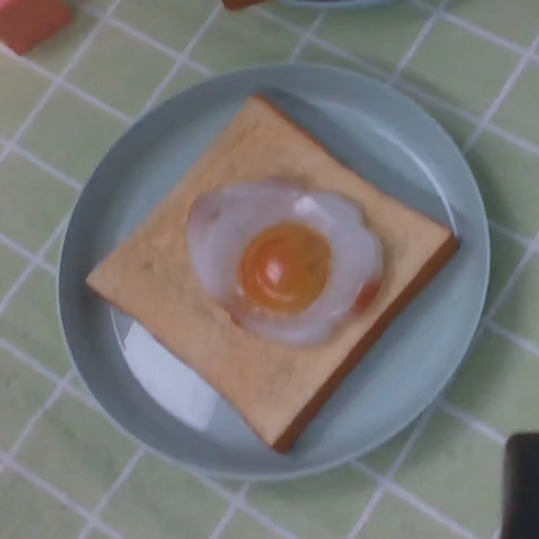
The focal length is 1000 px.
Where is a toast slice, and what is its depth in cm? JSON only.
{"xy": [276, 378], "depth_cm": 40.5}
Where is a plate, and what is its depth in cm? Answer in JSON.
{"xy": [374, 129], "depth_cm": 44.8}
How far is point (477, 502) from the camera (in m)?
0.395
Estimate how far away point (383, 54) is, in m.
0.463
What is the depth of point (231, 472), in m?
0.399
